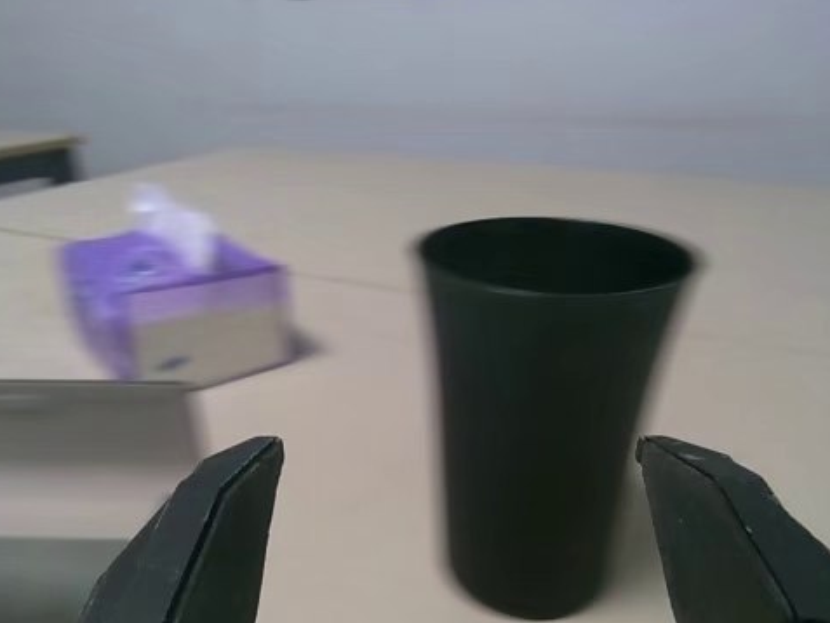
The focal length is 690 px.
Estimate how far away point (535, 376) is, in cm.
17.6
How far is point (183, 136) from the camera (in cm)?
171.0
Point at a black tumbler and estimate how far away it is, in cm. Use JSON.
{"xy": [547, 413], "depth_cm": 18.1}
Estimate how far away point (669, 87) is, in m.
1.228
